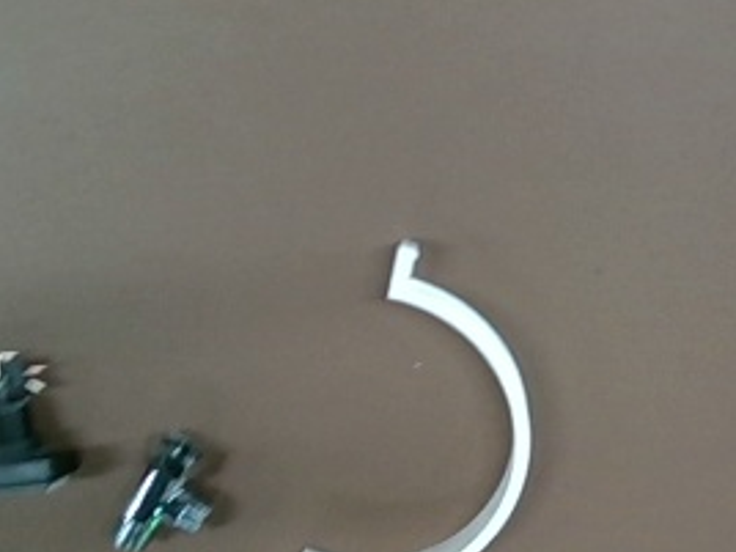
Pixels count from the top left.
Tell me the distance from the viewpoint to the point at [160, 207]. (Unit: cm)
52.5 cm or so.
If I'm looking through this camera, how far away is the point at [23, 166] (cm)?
The depth is 52.7 cm.
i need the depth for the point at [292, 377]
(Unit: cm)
Roughly 53.5 cm from the viewpoint.
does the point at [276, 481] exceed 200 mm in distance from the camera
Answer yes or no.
Yes
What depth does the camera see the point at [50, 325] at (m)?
Its depth is about 0.540 m.
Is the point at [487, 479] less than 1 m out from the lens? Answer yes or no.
Yes
